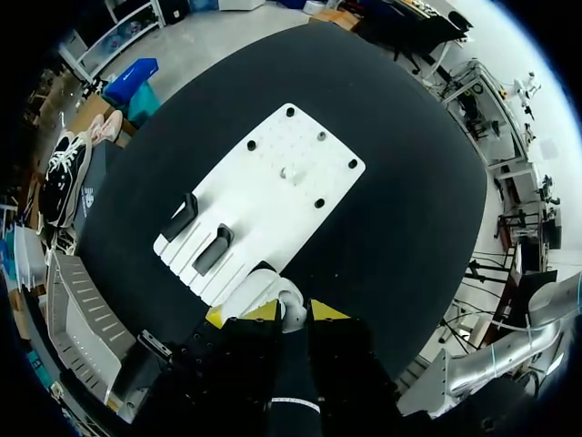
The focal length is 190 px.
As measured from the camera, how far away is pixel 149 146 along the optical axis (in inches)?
8.94

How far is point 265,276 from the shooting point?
107 millimetres

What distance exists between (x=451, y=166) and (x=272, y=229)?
421 mm

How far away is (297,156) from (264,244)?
0.128 metres

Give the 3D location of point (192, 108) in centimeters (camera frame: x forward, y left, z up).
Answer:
(23.9, 17.0, 19.9)

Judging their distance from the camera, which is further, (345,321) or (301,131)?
(301,131)

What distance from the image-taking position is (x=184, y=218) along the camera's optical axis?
208 mm

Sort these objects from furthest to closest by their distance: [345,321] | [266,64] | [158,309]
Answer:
[266,64], [158,309], [345,321]

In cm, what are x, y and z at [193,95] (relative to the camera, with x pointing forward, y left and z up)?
(23.9, 17.7, 23.3)

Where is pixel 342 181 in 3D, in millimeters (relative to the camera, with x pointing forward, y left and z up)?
(260, -67, 66)

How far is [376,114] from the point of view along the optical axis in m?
0.284

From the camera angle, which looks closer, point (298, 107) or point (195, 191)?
point (195, 191)

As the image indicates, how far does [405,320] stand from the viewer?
0.279 meters

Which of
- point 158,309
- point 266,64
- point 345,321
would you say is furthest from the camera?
point 266,64

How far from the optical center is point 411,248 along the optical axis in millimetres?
285

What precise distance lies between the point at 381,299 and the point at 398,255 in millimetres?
78

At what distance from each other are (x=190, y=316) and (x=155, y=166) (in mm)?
234

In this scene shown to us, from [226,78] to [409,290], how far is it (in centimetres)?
49.7

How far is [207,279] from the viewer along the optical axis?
22.8cm

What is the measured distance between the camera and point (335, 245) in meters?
0.262

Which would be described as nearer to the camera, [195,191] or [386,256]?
[195,191]

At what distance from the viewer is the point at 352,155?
0.264 metres

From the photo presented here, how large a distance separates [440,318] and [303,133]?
17.89 inches
